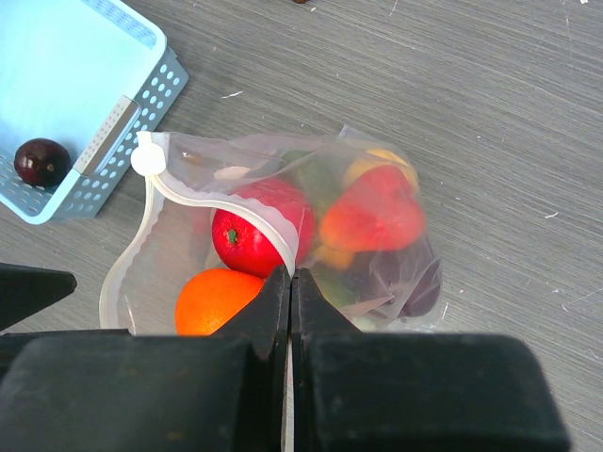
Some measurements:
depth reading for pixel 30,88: 42.1 centimeters
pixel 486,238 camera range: 35.8 centimeters
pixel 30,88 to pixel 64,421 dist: 51.7 centimeters
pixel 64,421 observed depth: 3.0 centimeters
